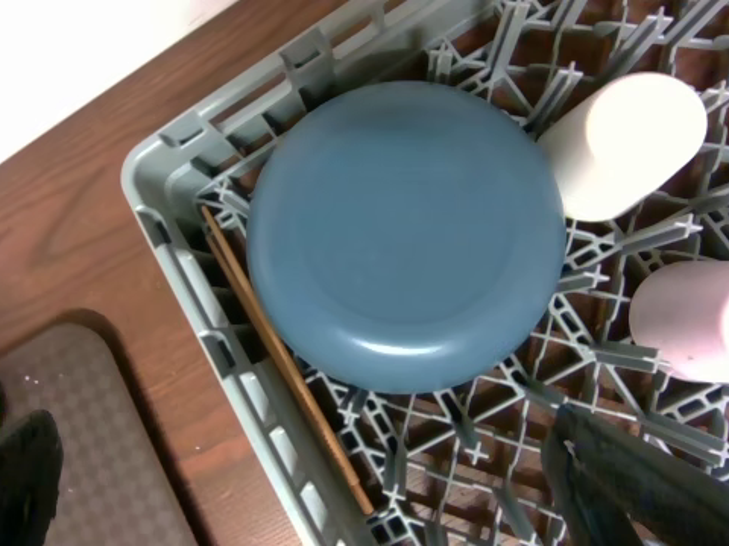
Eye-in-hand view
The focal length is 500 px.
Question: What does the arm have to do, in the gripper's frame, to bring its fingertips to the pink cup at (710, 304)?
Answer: right by 21.2 centimeters / down by 4.8 centimeters / forward by 15.0 centimeters

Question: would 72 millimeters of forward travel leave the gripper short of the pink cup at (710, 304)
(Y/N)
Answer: Y

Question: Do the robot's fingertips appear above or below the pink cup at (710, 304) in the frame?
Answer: below

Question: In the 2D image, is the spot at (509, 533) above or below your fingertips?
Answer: below

